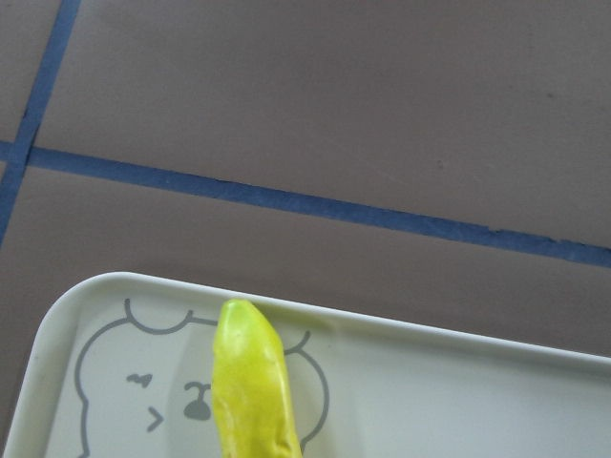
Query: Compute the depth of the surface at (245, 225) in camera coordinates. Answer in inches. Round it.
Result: ~8 inches.
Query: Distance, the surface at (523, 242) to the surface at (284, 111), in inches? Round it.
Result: ~5 inches.
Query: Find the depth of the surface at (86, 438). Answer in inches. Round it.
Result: ~8 inches.
